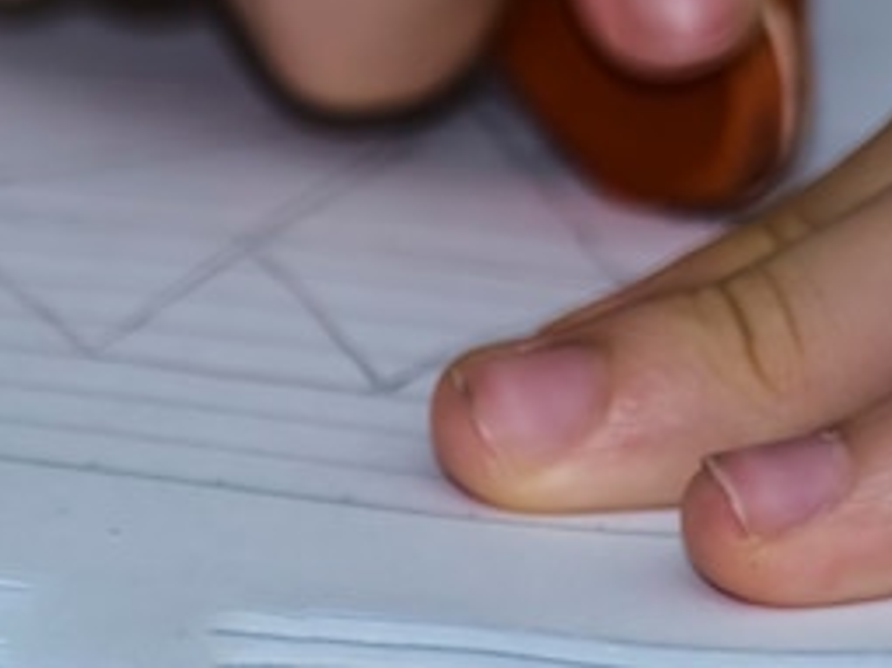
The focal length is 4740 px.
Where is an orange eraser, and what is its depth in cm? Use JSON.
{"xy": [648, 113], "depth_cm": 33.3}
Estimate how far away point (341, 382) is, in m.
0.305
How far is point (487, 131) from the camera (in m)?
0.347
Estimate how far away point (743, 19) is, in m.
0.330
